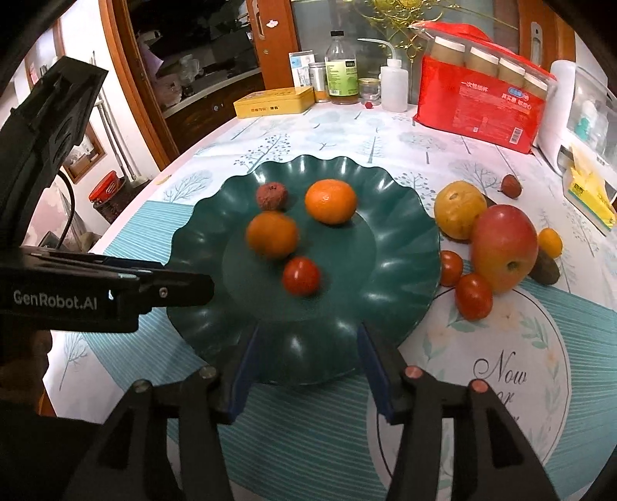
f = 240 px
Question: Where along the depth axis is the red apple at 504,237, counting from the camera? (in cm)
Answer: 12.4 centimeters.

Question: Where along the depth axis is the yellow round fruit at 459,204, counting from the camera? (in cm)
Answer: 16.6 centimeters.

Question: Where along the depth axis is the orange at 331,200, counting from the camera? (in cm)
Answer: 18.9 centimeters.

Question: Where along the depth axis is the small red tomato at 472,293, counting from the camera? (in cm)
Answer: 13.8 centimeters.

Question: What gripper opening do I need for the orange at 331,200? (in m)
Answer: 0.045 meters.

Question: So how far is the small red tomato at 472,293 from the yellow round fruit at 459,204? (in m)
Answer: 0.078 meters.

